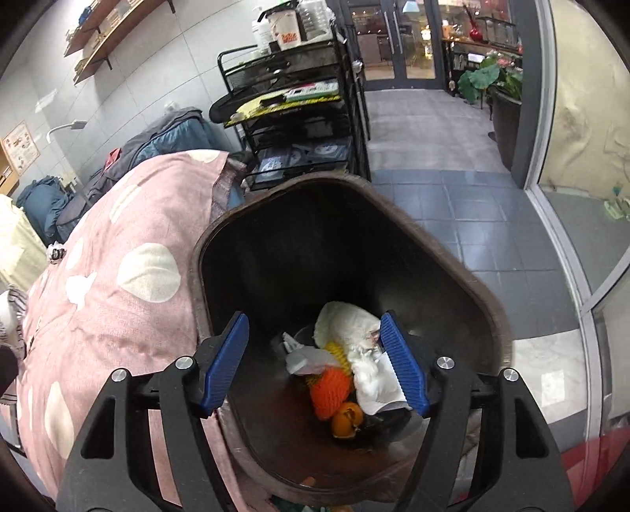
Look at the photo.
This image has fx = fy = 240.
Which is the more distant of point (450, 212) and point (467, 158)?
point (467, 158)
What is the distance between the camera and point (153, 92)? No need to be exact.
100 centimeters
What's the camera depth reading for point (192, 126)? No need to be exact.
95 centimeters
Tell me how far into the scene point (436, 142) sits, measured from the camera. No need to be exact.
179 centimeters
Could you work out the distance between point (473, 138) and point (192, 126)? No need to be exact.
228 centimeters
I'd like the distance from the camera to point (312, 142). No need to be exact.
72 centimeters
